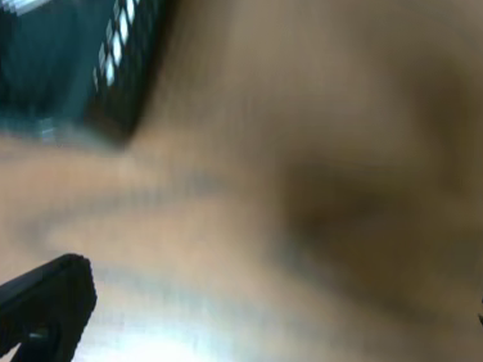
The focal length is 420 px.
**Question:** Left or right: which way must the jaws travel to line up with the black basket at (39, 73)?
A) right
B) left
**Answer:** B)

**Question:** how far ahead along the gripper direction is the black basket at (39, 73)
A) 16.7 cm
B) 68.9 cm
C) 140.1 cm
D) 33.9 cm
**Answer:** A)

